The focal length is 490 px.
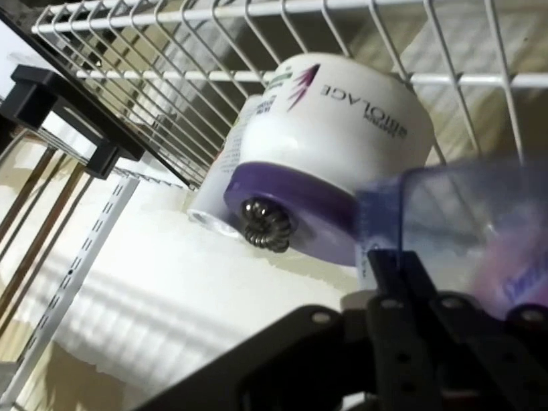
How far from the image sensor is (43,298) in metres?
0.768

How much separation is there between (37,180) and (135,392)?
491 millimetres

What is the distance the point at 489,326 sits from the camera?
113mm

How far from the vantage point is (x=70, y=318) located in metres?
0.717

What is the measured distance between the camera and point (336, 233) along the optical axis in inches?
9.49

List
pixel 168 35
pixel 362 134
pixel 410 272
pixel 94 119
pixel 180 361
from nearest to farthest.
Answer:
pixel 410 272, pixel 362 134, pixel 168 35, pixel 94 119, pixel 180 361

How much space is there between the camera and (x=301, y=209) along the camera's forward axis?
0.764ft

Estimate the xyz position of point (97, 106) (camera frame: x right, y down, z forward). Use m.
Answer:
(-0.166, -0.094, 0.480)

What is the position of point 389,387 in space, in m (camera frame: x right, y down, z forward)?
(0.021, 0.033, 0.086)

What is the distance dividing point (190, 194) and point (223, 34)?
440 mm

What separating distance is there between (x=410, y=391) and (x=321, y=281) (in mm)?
459

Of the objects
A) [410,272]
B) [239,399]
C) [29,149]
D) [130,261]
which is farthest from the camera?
[29,149]

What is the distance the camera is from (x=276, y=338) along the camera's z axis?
0.110 meters

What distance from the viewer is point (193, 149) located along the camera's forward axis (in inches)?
19.56

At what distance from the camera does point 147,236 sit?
0.710 metres

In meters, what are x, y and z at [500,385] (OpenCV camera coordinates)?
(0.041, 0.033, 0.086)

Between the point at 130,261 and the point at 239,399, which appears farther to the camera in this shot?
the point at 130,261

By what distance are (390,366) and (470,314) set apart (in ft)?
0.124

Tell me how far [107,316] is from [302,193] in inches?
21.02

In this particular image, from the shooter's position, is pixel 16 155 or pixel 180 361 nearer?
pixel 180 361

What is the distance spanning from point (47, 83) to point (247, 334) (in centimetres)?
32.3

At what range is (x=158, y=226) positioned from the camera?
0.708 meters

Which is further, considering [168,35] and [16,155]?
[16,155]
